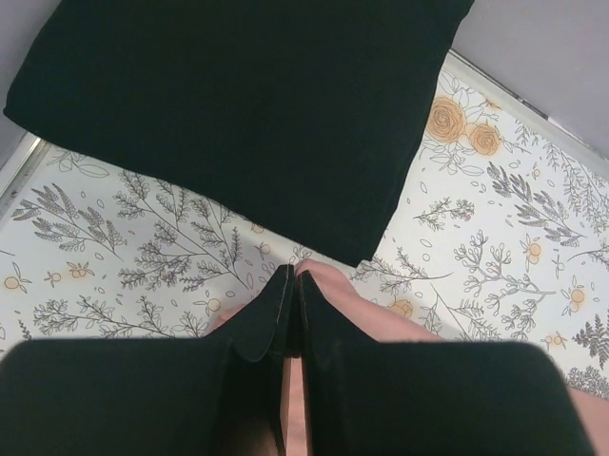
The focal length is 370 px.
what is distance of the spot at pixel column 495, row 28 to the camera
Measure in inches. About 11.7 in.
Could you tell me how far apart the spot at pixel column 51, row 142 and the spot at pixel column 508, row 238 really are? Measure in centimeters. roughly 35.8 cm
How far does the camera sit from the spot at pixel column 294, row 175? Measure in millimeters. Around 265 mm.
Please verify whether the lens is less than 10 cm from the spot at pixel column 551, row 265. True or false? false
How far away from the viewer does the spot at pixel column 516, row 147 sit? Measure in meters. 0.321 m, roughly.
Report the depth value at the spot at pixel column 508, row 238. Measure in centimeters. It's roughly 31.4 cm from the lens.
